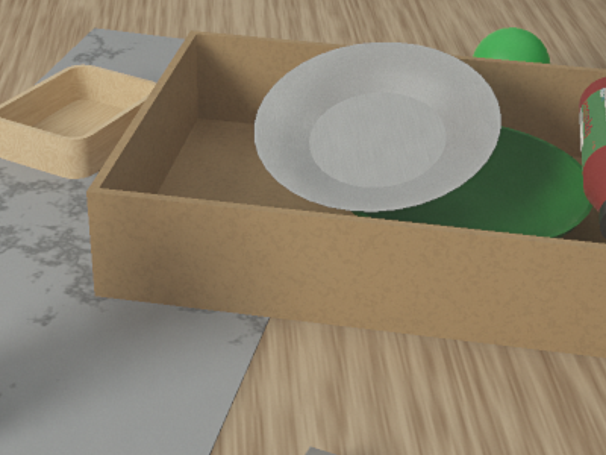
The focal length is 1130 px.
* **the tray seen at (68, 114) depth value:** 92 centimeters
* **the plate seen at (377, 126) z-depth:** 79 centimeters
* **the spot at pixel (34, 158) depth from viewpoint:** 84 centimeters
* **estimated depth of the spot at pixel (167, 175):** 84 centimeters
